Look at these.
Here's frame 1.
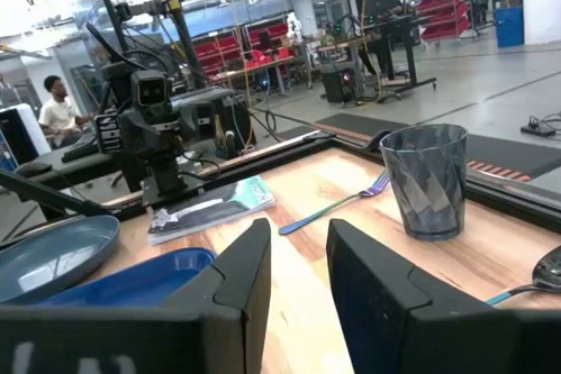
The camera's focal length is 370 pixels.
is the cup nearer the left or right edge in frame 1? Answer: Right
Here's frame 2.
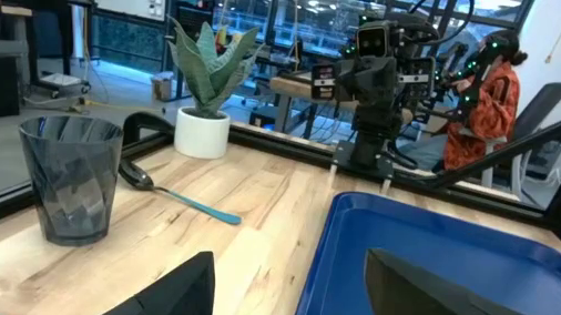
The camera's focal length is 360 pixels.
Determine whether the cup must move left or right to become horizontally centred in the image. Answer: Right
